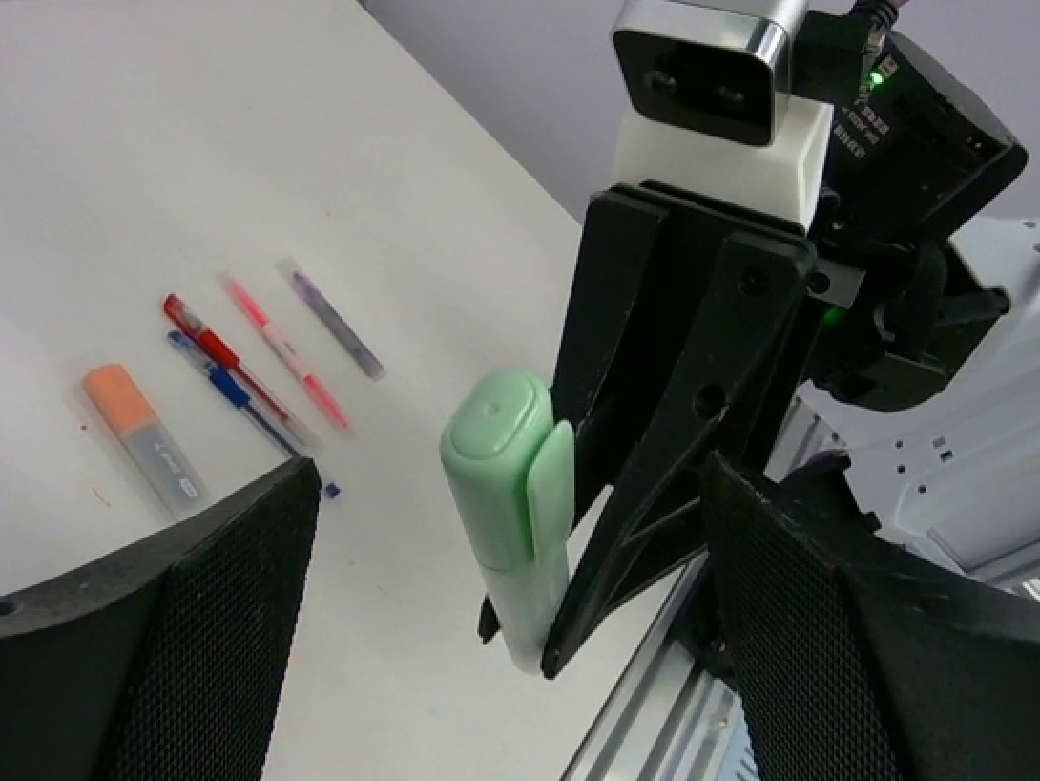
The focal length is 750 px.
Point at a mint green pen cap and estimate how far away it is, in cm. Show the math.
Position in the image: (499, 426)
Opposite edges: (440, 460), (527, 472)
Apparent size = √((527 - 440)² + (472 - 460)²) = 88 px
True size ≈ 1.5 cm
Distance from the camera = focal length × true size / apparent size = 750 × 1.5 / 88 = 12.8 cm
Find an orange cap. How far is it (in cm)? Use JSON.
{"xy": [109, 384], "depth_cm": 43.3}
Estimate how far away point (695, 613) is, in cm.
57.8
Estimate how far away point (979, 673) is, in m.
0.06
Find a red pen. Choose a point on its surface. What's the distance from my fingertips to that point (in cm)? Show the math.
Where the fingertips would meet: at (504, 471), depth ≈ 14.9 cm
Red pen: at (189, 325), depth ≈ 49.5 cm
Forward = object depth - fingertip depth = 49.5 - 14.9 = 34.6 cm
Right of the fingertips ≈ -21.3 cm
Down from the fingertips ≈ -5.3 cm
Distance = √(forward² + right² + down²) = √(34.6² + (-21.3)² + (-5.3)²) = 41.0 cm
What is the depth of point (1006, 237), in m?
0.33
